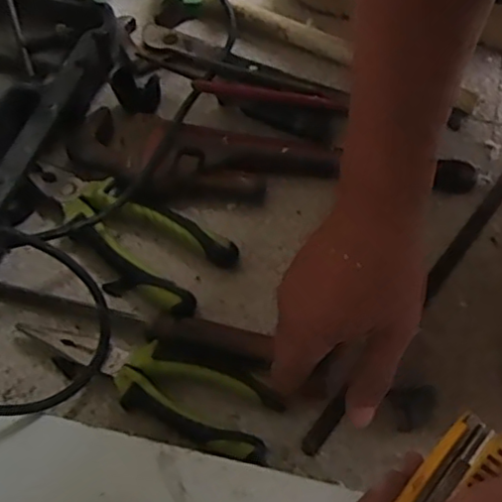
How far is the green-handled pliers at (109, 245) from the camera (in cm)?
47.7
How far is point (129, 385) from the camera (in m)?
0.414
